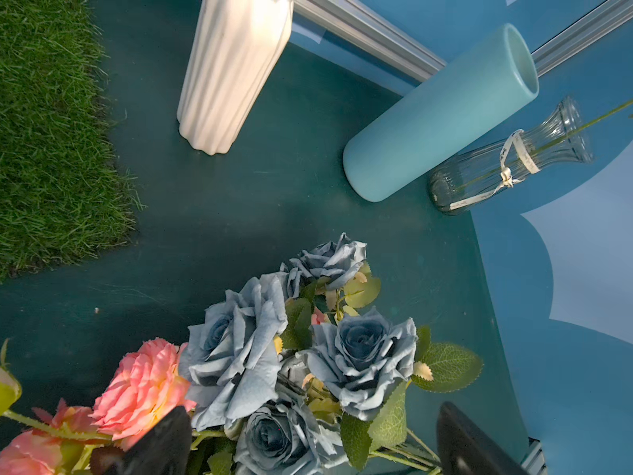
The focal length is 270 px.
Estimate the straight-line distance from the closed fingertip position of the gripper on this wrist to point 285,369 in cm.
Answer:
11.6

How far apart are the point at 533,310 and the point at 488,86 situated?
49.1 centimetres

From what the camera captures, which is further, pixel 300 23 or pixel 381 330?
pixel 300 23

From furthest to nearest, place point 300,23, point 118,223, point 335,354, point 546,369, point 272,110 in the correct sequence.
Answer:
point 546,369
point 300,23
point 272,110
point 118,223
point 335,354

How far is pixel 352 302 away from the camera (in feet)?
0.92

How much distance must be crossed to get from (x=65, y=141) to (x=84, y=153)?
0.043 feet

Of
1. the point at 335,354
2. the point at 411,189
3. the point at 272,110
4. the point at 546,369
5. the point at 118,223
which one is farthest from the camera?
the point at 546,369

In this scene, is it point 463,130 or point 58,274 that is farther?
point 463,130

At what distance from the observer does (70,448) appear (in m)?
0.15

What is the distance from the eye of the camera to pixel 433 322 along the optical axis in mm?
433

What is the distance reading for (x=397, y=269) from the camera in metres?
0.41

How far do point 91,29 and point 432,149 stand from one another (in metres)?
0.34

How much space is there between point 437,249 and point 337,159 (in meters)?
0.25

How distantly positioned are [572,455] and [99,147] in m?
0.86

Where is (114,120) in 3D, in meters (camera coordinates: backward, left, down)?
(-0.238, 0.177, -0.096)

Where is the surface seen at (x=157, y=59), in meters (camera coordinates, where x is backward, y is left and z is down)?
(-0.275, 0.158, -0.164)

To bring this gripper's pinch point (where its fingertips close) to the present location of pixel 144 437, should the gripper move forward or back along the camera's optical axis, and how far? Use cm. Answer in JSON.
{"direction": "back", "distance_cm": 2.1}

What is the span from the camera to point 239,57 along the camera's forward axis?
18.1cm

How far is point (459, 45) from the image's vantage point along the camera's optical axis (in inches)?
18.56

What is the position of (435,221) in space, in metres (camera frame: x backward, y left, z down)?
(-0.504, -0.223, -0.026)

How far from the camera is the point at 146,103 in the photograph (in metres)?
0.26

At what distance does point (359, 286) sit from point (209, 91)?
211 millimetres

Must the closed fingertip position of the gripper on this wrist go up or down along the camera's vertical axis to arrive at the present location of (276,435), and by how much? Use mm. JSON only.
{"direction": "down", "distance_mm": 69}

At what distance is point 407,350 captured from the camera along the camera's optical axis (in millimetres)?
165

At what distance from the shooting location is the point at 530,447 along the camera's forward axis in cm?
52.2

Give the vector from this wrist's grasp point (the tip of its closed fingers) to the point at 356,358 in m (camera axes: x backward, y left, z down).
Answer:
(-0.080, -0.028, 0.018)

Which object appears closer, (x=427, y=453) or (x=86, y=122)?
(x=86, y=122)
